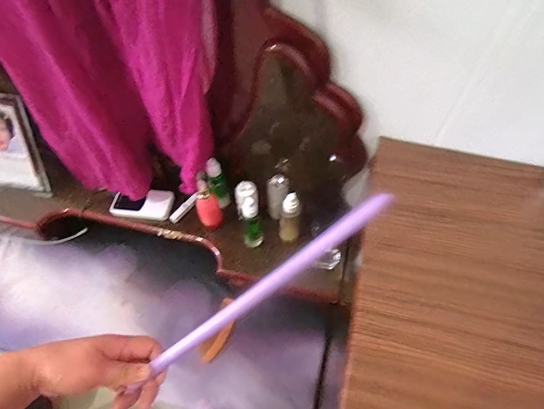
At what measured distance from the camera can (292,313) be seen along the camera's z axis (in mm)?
757

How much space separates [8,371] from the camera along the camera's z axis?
1.101 feet

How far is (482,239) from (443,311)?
138 mm

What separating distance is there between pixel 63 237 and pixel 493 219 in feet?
3.207

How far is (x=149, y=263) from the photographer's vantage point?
865 mm

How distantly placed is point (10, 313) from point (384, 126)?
3.146ft

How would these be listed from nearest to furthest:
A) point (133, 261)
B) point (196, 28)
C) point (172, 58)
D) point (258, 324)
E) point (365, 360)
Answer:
point (365, 360), point (196, 28), point (172, 58), point (258, 324), point (133, 261)

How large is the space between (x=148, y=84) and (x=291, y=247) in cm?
44.0

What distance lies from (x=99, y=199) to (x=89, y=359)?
1.922 ft

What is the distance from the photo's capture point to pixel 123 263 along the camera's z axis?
0.865 m

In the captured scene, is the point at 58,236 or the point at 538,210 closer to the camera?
the point at 538,210

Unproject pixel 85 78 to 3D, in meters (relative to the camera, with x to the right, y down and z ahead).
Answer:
(-0.354, -0.239, 0.638)

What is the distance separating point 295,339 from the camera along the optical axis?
757 mm

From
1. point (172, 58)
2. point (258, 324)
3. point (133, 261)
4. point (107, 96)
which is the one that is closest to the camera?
point (172, 58)

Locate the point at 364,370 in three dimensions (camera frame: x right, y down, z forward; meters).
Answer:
(0.108, 0.195, 0.396)

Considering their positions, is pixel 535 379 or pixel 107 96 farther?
pixel 107 96

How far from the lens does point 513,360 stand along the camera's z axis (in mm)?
401

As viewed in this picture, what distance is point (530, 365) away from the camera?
398 mm

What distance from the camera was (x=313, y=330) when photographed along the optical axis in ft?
2.466

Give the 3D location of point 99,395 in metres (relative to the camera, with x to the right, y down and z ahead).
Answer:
(-0.675, 0.744, 1.315)

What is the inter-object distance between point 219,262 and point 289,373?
292 millimetres

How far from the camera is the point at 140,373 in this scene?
0.368 meters

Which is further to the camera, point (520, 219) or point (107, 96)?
point (107, 96)
